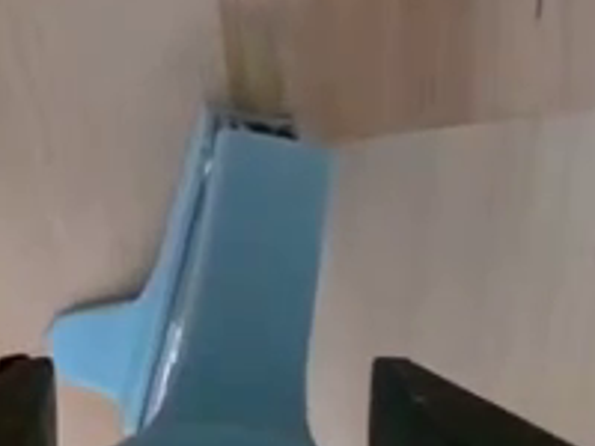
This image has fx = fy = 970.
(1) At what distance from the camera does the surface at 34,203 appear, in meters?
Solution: approx. 0.121 m
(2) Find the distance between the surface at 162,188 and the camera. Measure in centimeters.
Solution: approx. 12.2 cm
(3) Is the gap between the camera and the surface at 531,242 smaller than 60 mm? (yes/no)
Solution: no
